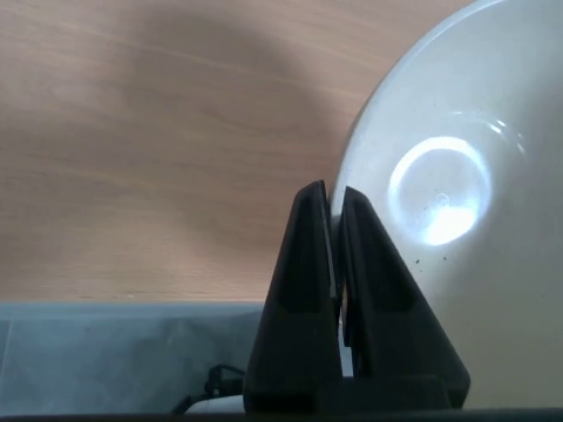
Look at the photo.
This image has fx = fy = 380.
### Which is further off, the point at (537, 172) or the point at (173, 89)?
The point at (173, 89).

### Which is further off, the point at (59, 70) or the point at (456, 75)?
The point at (59, 70).

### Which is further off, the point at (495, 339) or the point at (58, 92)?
The point at (58, 92).

